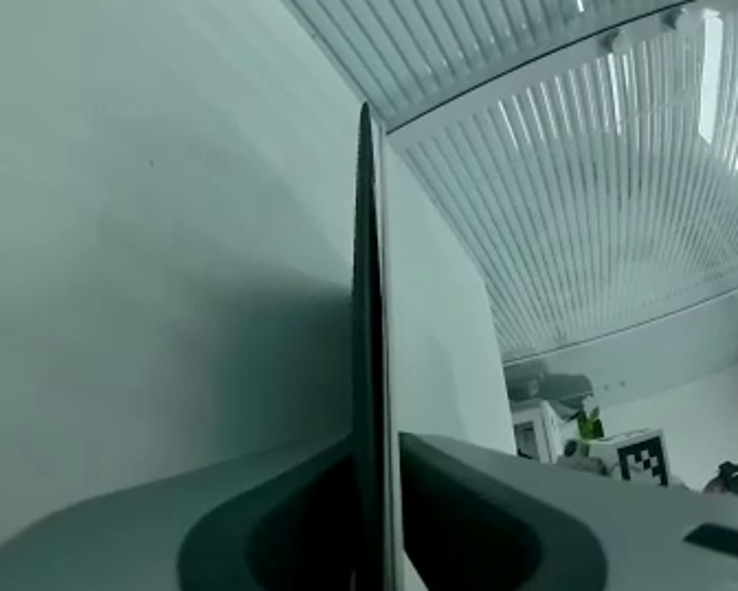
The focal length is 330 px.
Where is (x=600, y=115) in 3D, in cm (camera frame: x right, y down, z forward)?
(36.9, -28.5, 41.8)

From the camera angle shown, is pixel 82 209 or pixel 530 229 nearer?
pixel 82 209

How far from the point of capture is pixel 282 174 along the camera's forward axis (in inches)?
8.37

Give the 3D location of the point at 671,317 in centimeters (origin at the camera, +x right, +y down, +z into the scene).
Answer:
(131.3, 11.3, 113.8)

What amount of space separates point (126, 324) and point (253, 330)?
0.062m

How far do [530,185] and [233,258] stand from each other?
1.855ft

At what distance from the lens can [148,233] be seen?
0.124m

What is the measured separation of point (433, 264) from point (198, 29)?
35.8cm

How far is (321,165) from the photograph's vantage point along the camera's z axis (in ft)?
0.852

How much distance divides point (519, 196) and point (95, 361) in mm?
647

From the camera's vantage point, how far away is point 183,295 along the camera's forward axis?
0.133 meters

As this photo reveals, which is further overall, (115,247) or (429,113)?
(429,113)

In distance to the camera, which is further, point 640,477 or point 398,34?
point 398,34

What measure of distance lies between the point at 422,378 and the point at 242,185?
22.9cm

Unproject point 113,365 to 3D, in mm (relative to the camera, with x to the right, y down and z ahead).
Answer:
(-90, 26, 101)

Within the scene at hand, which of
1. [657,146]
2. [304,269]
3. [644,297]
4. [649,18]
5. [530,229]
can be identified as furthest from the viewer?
[644,297]

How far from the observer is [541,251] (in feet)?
2.380

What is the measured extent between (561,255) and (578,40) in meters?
0.533

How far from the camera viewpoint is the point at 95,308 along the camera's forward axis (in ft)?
0.327

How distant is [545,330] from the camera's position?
3.763ft

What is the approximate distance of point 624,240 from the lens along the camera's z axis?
0.692m

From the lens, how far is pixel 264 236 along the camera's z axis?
7.28 inches

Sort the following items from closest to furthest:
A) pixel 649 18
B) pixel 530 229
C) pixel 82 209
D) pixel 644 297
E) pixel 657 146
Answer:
pixel 82 209
pixel 649 18
pixel 657 146
pixel 530 229
pixel 644 297
